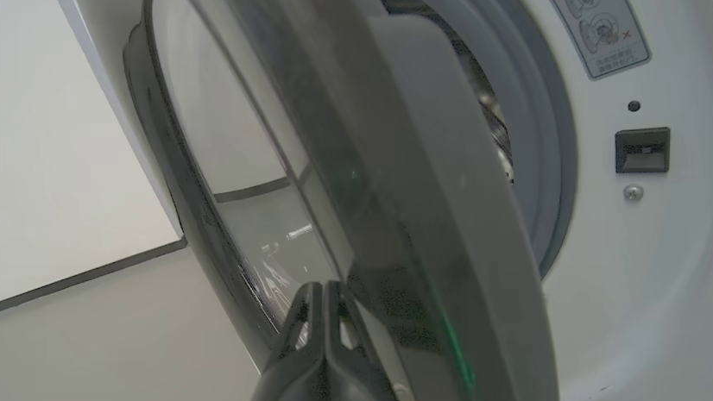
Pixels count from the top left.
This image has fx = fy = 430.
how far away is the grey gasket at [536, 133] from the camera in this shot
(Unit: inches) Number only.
9.3
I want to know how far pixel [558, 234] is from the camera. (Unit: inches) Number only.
10.1
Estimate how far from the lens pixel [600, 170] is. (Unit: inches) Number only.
8.9
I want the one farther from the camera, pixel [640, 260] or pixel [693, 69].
pixel [640, 260]
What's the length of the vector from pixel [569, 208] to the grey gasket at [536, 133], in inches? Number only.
1.8
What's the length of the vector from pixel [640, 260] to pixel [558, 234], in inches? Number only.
1.6
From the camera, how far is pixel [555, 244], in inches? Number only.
10.3
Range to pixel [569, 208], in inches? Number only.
9.7
